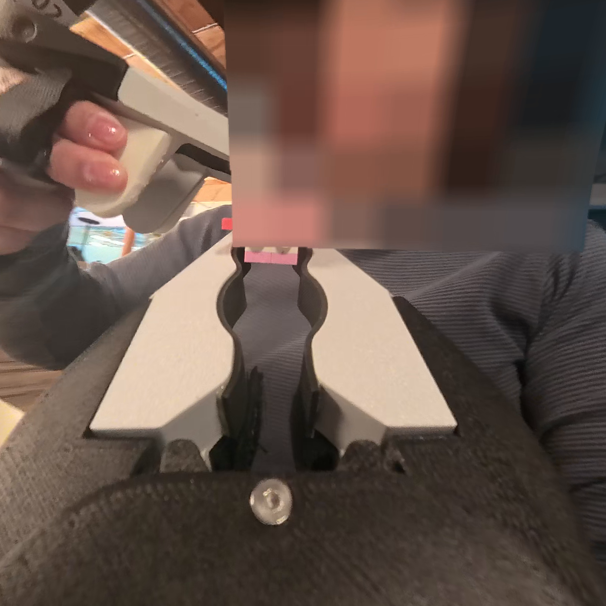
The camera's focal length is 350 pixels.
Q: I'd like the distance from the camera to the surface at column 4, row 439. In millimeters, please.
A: 366 mm from the camera.
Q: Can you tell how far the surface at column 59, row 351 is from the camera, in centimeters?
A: Around 30.3 cm.
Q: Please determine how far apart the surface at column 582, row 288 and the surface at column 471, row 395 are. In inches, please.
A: 10.6 in
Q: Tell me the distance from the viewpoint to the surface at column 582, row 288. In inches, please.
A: It's 11.0 in away.
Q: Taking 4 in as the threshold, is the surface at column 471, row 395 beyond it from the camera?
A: no
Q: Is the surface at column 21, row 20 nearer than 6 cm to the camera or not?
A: no
